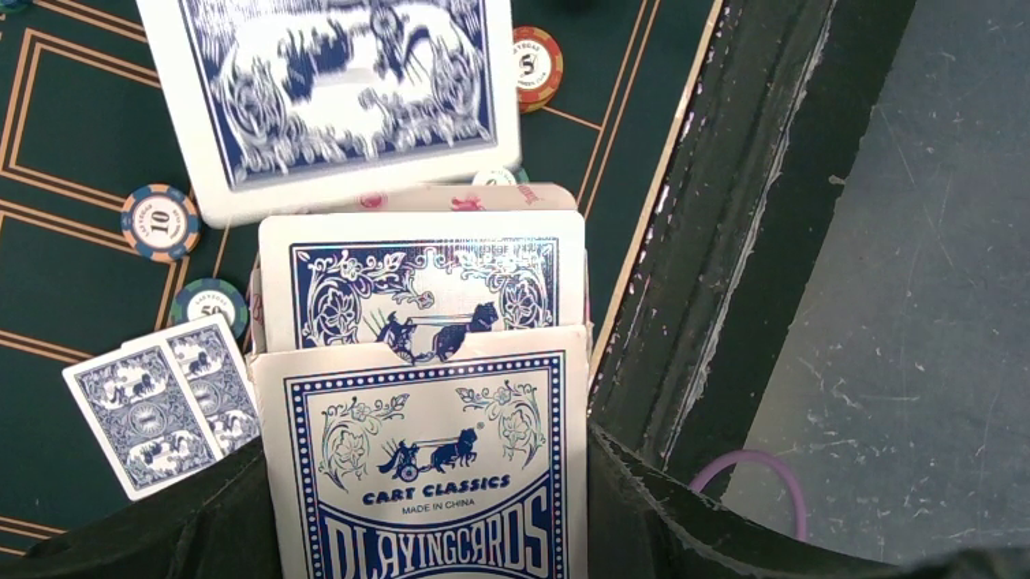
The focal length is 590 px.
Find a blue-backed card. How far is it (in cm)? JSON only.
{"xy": [410, 280], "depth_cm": 11.0}
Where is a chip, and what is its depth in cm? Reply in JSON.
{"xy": [160, 215], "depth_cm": 31.2}
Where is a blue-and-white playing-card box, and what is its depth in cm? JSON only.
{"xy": [426, 456], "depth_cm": 11.4}
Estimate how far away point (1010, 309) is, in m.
0.40
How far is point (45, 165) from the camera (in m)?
0.32
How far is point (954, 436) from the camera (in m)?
0.41
